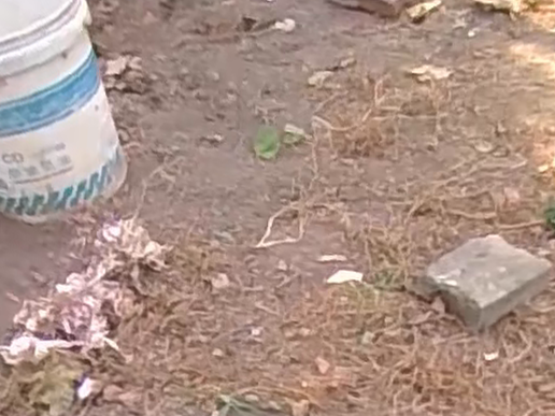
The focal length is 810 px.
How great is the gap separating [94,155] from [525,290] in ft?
2.478

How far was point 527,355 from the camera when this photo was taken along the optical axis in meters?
1.131

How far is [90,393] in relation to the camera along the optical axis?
1178 mm

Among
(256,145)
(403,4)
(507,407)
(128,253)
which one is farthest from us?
(403,4)

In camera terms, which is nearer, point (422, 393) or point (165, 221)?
point (422, 393)

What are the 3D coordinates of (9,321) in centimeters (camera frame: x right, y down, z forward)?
(-42.8, 18.2, 130.3)

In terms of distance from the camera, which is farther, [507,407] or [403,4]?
[403,4]

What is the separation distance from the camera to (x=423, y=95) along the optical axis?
1.646 metres

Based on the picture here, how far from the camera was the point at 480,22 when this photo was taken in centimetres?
190.0

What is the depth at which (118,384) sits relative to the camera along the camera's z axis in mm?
1189

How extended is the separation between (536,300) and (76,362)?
2.265 ft

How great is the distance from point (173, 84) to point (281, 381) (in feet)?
2.974

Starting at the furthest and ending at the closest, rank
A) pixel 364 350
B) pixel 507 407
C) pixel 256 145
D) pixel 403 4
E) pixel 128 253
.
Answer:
pixel 403 4 > pixel 256 145 > pixel 128 253 > pixel 364 350 > pixel 507 407

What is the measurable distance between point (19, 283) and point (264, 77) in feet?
2.463

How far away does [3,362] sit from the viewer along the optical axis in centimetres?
123.5

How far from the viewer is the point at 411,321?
3.920ft

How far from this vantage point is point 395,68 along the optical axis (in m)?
1.745

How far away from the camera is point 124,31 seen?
7.218 feet

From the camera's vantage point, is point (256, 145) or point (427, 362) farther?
point (256, 145)

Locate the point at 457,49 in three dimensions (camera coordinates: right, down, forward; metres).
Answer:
(0.402, -0.352, 1.820)

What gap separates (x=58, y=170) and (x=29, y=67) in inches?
7.45

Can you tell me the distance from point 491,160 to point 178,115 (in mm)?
686

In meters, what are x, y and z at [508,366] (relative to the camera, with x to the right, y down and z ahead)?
(0.324, 0.222, 1.125)
